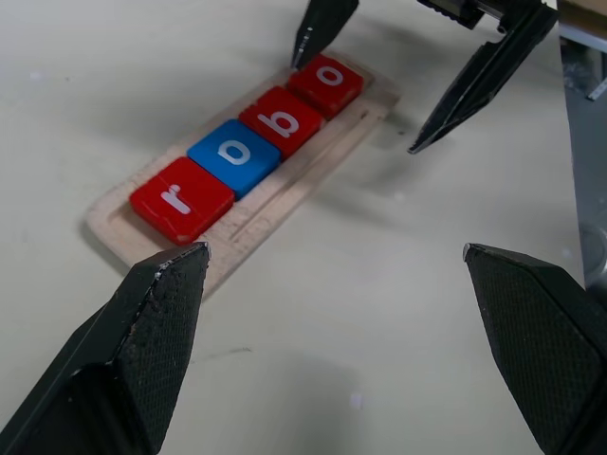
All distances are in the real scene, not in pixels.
how far between the point at (x=78, y=256) and the point at (x=210, y=60)
Reply in plain English. -> I get 122 millimeters.
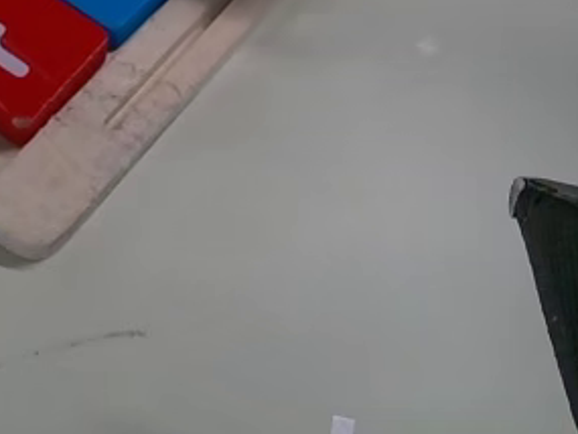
how far between the point at (x=130, y=280) and the point at (x=84, y=185)
Reply in plain English. -> I get 21 millimeters.
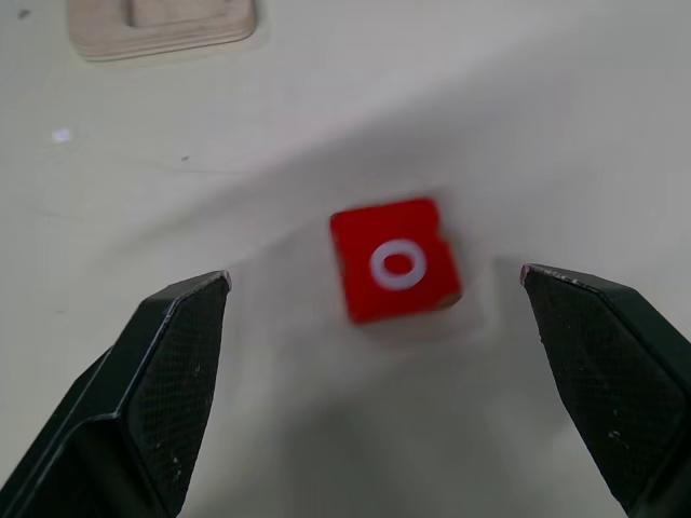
how far between the point at (x=234, y=206) and the point at (x=385, y=474)
Reply in plain English. -> I get 81 millimeters.
